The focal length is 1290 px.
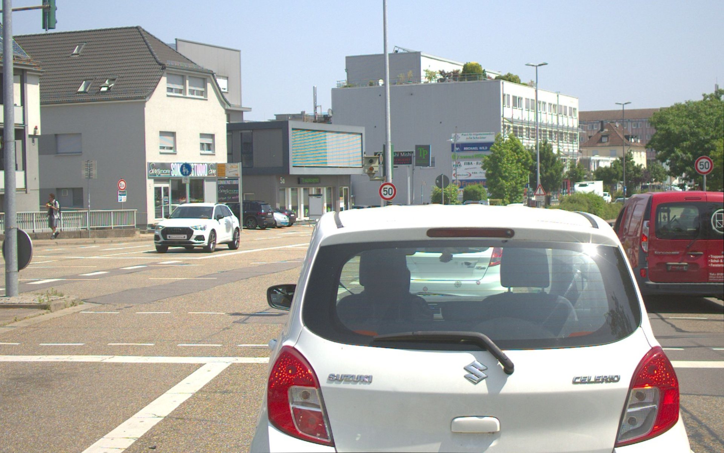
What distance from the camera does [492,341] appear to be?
15.7 feet

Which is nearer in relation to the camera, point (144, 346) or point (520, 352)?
point (520, 352)

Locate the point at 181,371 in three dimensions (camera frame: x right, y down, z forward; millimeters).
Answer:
(-1642, 1369, 11905)

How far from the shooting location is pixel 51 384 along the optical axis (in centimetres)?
1112

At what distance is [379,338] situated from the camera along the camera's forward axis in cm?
466

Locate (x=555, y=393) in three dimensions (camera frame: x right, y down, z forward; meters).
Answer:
(0.66, 0.58, 4.36)

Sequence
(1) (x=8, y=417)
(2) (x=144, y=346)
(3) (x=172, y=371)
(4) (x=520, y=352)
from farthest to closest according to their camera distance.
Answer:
(2) (x=144, y=346)
(3) (x=172, y=371)
(1) (x=8, y=417)
(4) (x=520, y=352)

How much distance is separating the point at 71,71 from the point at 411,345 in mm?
77881

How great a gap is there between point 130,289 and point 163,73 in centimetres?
5562

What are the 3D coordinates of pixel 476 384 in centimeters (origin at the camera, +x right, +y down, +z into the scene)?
(38, 52, 419)

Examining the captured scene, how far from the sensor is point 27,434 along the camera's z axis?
8.69m

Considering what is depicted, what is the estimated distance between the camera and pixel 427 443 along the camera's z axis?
14.3ft

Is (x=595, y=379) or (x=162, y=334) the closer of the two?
(x=595, y=379)

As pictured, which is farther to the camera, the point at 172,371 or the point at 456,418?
the point at 172,371

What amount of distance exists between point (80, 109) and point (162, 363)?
66892mm

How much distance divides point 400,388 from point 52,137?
76.1m

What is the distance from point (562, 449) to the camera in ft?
14.2

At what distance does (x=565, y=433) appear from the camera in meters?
4.36

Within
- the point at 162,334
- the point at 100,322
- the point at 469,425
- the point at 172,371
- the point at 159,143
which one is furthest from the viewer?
the point at 159,143

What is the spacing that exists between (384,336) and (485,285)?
3.04ft

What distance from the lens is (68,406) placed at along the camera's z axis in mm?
9916

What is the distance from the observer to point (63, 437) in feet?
28.1

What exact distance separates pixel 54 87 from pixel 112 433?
5958 centimetres
